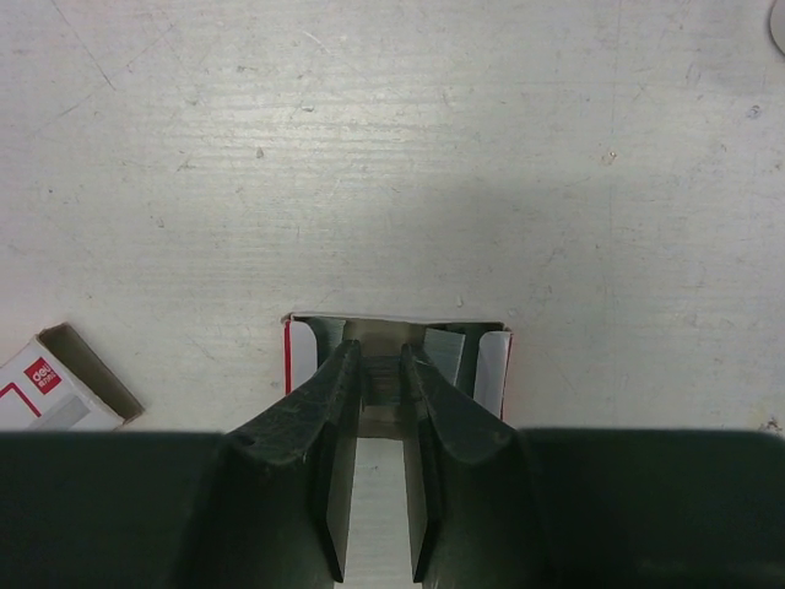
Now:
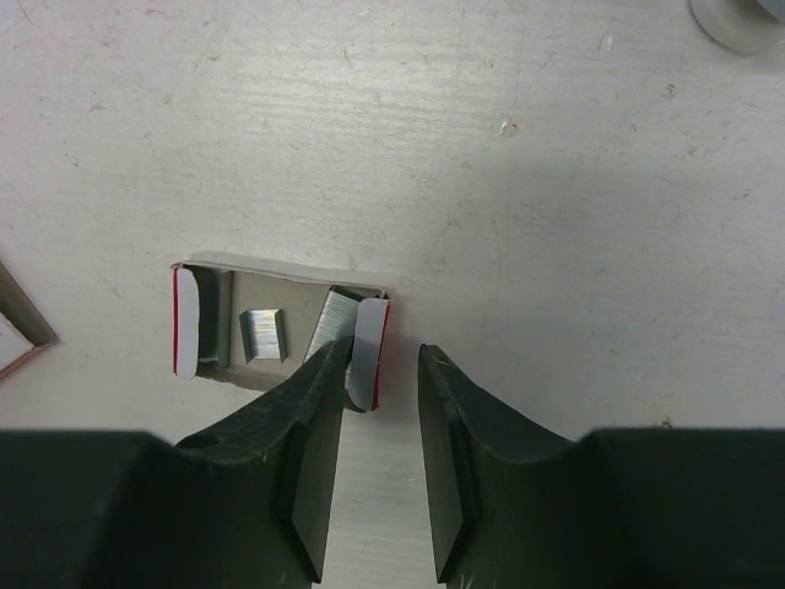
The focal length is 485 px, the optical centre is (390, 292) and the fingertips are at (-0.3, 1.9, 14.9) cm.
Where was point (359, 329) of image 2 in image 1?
[482, 364]
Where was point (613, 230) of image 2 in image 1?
[710, 244]
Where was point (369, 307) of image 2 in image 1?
[491, 341]
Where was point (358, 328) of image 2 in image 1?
[480, 363]
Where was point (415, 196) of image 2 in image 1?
[519, 229]
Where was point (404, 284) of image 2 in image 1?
[511, 315]
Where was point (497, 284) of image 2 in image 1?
[603, 306]
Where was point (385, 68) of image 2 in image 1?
[485, 108]
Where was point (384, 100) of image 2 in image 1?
[484, 138]
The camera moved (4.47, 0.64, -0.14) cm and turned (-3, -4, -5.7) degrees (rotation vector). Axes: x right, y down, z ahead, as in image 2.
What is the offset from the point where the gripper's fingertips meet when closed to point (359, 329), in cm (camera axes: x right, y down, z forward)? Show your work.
Match in image 1: (482, 364)
Lens distortion: small
Corrected for the turn = (482, 364) rotated by (3, 4, 5.7) degrees = (510, 350)
Shift in x = 510 − 359 = 151 px
Pixels from centre = 510 − 390 = 120 px
Depth = (focal length × move right − pixels from centre × move ahead) / shift = (485 × 4.47 − 120 × (-0.14)) / 151 = (2167.95 − (-16.8)) / 151 = 2184.75 / 151 = 14.5 cm
Right of the camera = (x − centre x) × depth / focal length = (359 − 390) × 14.5 / 485 = -0.9 cm
Down from the camera = (y − centre y) × depth / focal length = (329 − 292) × 14.5 / 485 = 1.1 cm
Offset = (right, down, depth) − fingertips = (-0.9, 1.1, 14.5) − (-0.3, 1.9, 14.9) = (-0.6, -0.8, -0.4) cm
Would the fingertips close on that exact spot? yes
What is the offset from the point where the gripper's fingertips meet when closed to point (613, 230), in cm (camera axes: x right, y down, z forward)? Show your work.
Match in image 1: (710, 244)
Lens distortion: small
Corrected for the turn = (710, 244) rotated by (3, 4, 5.7) degrees = (768, 251)
Shift in x = 768 − 613 = 155 px
Pixels from centre = 768 − 390 = 378 px
Depth = (focal length × move right − pixels from centre × move ahead) / shift = (485 × 4.47 − 378 × (-0.14)) / 155 = (2167.95 − (-52.92)) / 155 = 2220.87 / 155 = 14.3 cm
Right of the camera = (x − centre x) × depth / focal length = (613 − 390) × 14.3 / 485 = 6.6 cm
Down from the camera = (y − centre y) × depth / focal length = (230 − 292) × 14.3 / 485 = -1.8 cm
Offset = (right, down, depth) − fingertips = (6.6, -1.8, 14.3) − (-0.3, 1.9, 14.9) = (6.9, -3.7, -0.6) cm
Would the fingertips close on that exact spot? no
